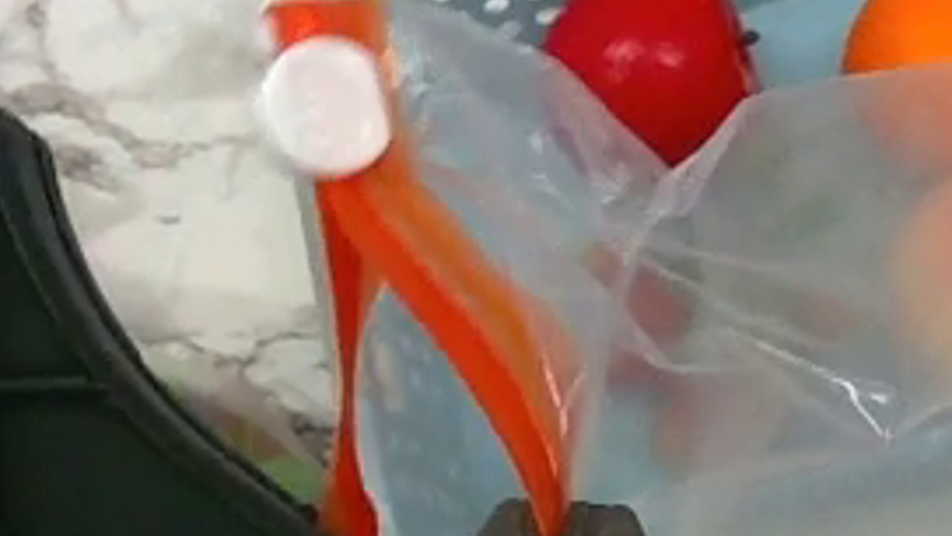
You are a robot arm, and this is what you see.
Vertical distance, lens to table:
46.5 cm.
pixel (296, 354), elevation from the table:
0.0 cm.
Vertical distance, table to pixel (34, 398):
30.1 cm.
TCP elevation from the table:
32.2 cm.
